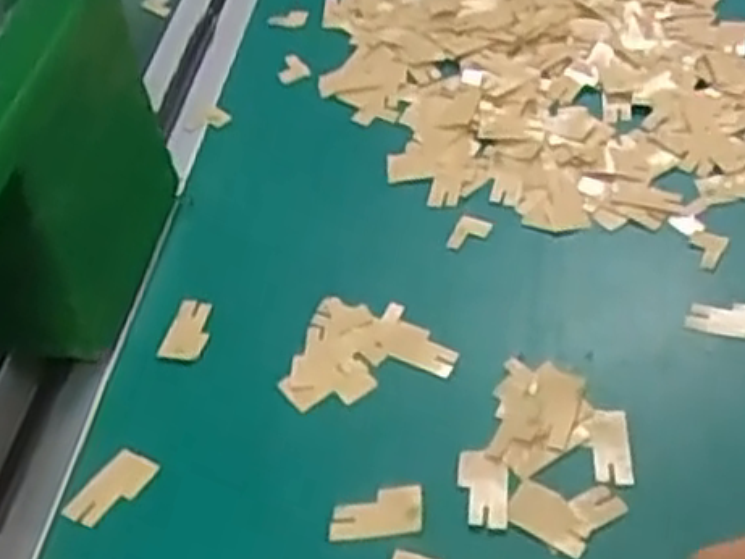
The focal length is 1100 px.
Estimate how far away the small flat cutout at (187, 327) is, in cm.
39.6
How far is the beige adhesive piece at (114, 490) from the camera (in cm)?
34.6
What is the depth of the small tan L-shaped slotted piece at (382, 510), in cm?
33.4
